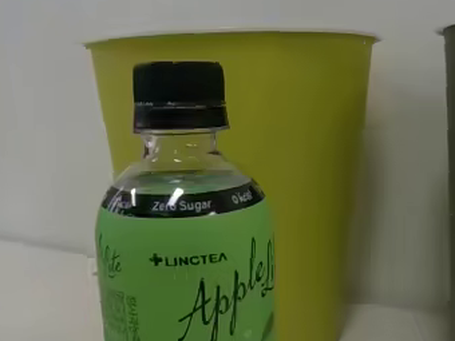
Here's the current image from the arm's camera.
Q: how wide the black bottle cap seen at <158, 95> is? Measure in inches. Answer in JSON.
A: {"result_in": 0.8}
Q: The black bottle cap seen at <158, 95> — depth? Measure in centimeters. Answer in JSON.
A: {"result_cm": 16.3}
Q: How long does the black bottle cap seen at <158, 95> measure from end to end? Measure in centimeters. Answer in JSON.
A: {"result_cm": 2.9}
